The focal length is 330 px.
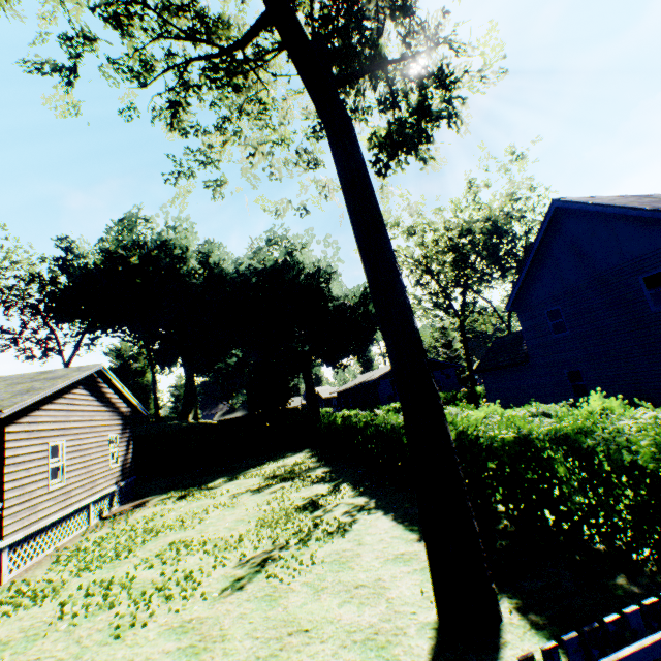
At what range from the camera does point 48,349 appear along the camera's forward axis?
36375mm

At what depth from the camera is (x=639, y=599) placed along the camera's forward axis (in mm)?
4328

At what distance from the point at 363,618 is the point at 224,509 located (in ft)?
29.4

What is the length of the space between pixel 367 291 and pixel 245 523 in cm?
3151

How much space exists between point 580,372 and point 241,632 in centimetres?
1941

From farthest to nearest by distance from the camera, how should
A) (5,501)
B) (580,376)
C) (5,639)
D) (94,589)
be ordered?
1. (580,376)
2. (5,501)
3. (94,589)
4. (5,639)

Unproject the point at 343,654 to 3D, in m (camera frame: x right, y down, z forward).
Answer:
(0.17, 4.23, 4.32)

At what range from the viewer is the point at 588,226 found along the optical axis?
53.4 feet

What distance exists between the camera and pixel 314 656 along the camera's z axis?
4.38 m

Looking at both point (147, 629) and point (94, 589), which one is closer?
point (147, 629)

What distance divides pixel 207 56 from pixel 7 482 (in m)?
13.0

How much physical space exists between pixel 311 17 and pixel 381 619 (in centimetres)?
1432

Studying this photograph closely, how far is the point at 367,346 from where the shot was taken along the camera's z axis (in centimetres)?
4447

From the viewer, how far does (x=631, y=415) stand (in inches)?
196

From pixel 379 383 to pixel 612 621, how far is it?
3592 centimetres

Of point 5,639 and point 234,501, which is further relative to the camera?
point 234,501

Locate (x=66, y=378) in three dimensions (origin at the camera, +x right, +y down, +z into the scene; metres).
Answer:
(-9.96, 1.81, 12.47)

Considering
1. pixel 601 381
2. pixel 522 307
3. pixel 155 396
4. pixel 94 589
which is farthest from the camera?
pixel 155 396

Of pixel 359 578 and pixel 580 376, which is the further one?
pixel 580 376

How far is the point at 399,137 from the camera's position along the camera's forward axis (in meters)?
8.85

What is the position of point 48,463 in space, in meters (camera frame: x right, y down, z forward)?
(-9.77, 4.59, 11.43)

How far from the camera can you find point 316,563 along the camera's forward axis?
691cm

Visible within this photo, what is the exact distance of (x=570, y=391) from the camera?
1827 centimetres
